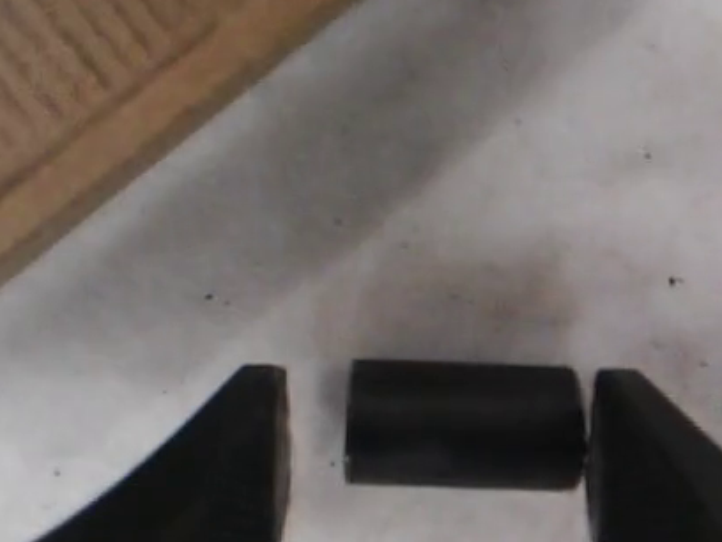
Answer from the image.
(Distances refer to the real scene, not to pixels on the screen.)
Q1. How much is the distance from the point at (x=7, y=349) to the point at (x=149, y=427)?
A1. About 1.0 inches

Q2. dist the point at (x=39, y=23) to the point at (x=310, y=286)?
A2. About 2.3 inches

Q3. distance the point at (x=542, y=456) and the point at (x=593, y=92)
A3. About 2.3 inches

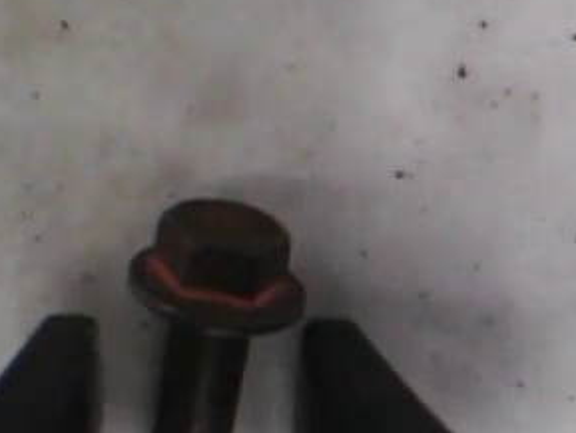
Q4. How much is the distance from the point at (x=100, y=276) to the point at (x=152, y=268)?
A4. About 0.5 inches

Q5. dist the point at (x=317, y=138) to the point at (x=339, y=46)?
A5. About 0.5 inches

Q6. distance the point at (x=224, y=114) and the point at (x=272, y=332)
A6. About 1.1 inches

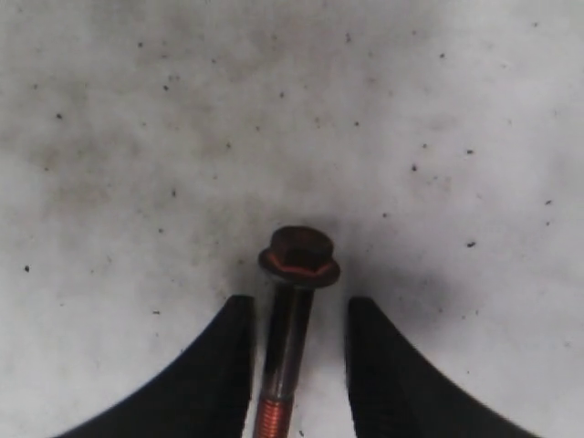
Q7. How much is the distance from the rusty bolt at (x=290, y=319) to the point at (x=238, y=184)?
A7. About 1.5 inches

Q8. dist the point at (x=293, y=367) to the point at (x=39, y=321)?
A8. About 3.1 inches

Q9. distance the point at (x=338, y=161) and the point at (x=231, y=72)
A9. About 1.4 inches

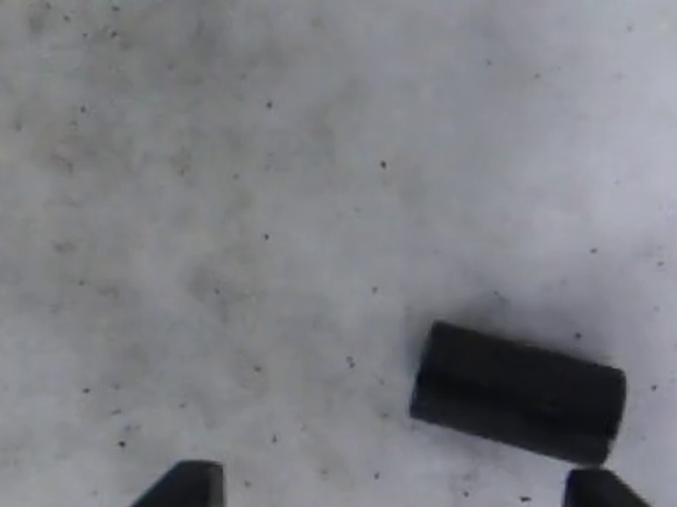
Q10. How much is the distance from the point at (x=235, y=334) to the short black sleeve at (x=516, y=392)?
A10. About 2.2 inches

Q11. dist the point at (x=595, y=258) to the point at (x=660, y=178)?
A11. About 0.7 inches

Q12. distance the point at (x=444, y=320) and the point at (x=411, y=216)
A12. About 0.8 inches

